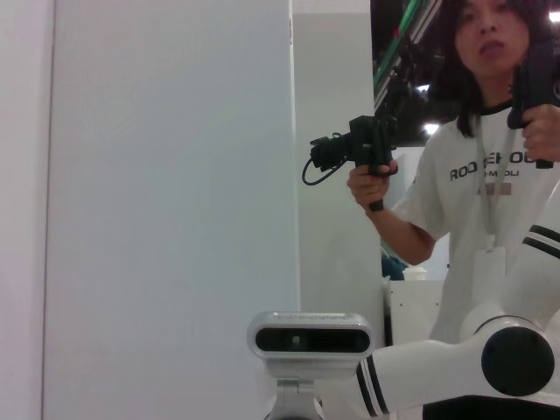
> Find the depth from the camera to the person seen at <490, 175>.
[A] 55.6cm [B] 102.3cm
B
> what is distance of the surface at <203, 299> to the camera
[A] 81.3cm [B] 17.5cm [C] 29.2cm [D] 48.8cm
A
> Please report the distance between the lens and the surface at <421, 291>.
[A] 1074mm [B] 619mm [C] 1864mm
C
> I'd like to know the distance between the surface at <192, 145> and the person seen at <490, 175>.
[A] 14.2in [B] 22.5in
B
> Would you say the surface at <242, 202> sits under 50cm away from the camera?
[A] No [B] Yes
A
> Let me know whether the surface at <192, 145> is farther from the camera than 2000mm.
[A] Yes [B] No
B
